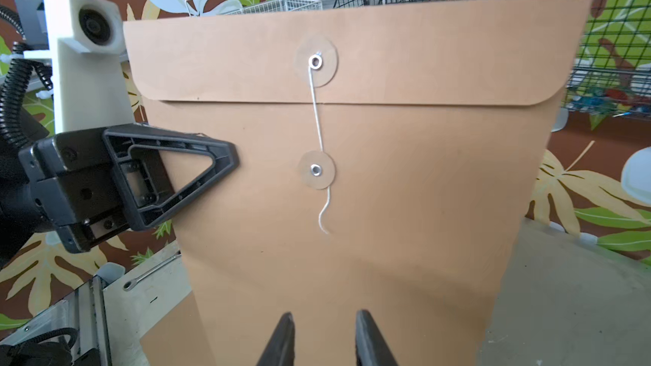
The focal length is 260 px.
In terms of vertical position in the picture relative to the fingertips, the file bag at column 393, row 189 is further up.
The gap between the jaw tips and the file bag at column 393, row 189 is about 3.3in.
